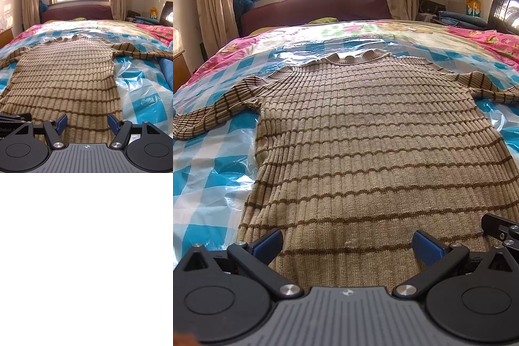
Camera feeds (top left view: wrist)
**Q: distance between the point at (130, 77) and the point at (9, 41)? I need it in millimetres. Number only.**
1751

**Tell me how far into the scene the point at (140, 56) sits, measured from the camera. I need it in millimetres. Number only.**
310

**The point at (130, 77) or the point at (127, 50), which one's closer?**
point at (130, 77)

**At what distance from the camera does the point at (96, 131) appear? I need it in millimetres. Number only.**
152

**From where this photo was taken, how far away is the point at (122, 23)? I need it in millimetres. Number only.**
929

**Measure how far the point at (96, 131) and the point at (60, 85) are from each other. I need it in millimetres. Number only.**
127

**At what distance from the camera does the point at (9, 41) appear? I need it in millimetres. Number only.**
1105

**How much distance lies between the point at (127, 50) and the point at (122, 23), point to point? I need it in millimetres. Number only.**
879

